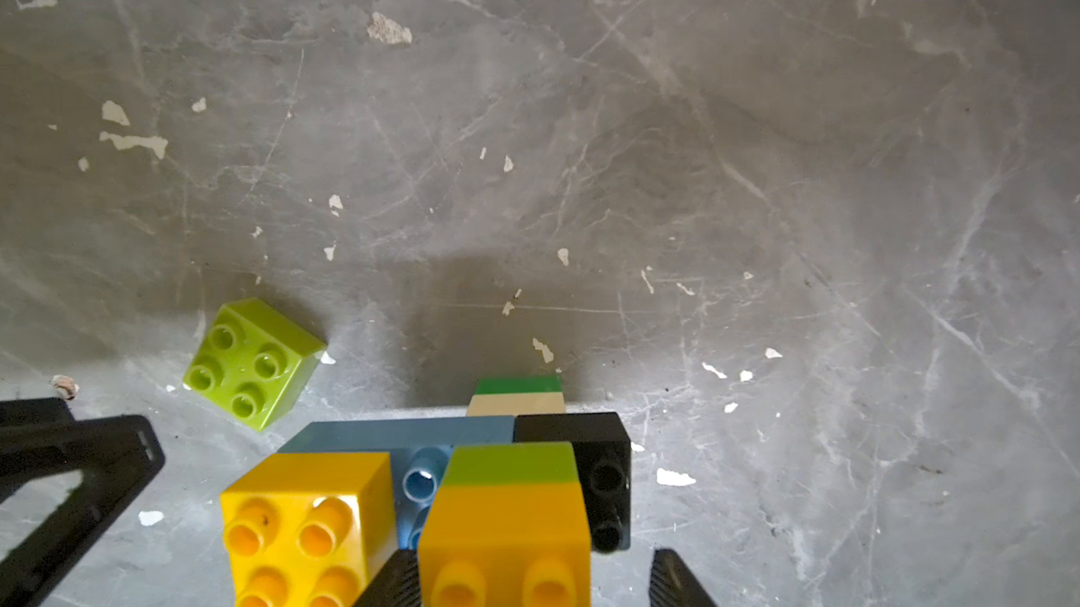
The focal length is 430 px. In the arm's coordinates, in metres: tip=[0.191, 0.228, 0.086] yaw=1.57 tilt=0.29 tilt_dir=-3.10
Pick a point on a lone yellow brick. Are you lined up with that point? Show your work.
Lone yellow brick: at (304, 533)
Spot straight below the gripper: (531, 571)
Offset right in the image ≈ -0.050 m
Offset up in the image ≈ 0.008 m
Image right, in the arm's axes = (cos(yaw), sin(yaw)) = (cos(1.57), sin(1.57)) = (0.001, 1.000)
Image up, in the arm's axes = (-sin(yaw), cos(yaw)) = (-1.000, 0.001)
Move = offset right · image right + offset up · image up = -0.050 · (0.001, 1.000) + 0.008 · (-1.000, 0.001) = (-0.008, -0.050) m
Target = tip + move = (0.191, 0.228) + (-0.008, -0.050) = (0.183, 0.178) m
Length of the move = √((-0.008)² + (-0.050)²) = 0.051 m
Lined up (within 0.02 m)? 0.051 ≥ 0.02, so no
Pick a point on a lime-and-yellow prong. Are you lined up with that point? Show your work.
Lime-and-yellow prong: at (508, 540)
Spot straight below the gripper: (531, 571)
Offset right in the image ≈ -0.004 m
Offset up in the image ≈ 0.016 m
Image right, in the arm's axes = (cos(yaw), sin(yaw)) = (cos(1.57), sin(1.57)) = (0.001, 1.000)
Image up, in the arm's axes = (-sin(yaw), cos(yaw)) = (-1.000, 0.001)
Move = offset right · image right + offset up · image up = -0.004 · (0.001, 1.000) + 0.016 · (-1.000, 0.001) = (-0.016, -0.004) m
Target = tip + move = (0.191, 0.228) + (-0.016, -0.004) = (0.175, 0.224) m
Length of the move = √((-0.016)² + (-0.004)²) = 0.016 m
Lined up (within 0.02 m)? 0.016 < 0.02, so yes
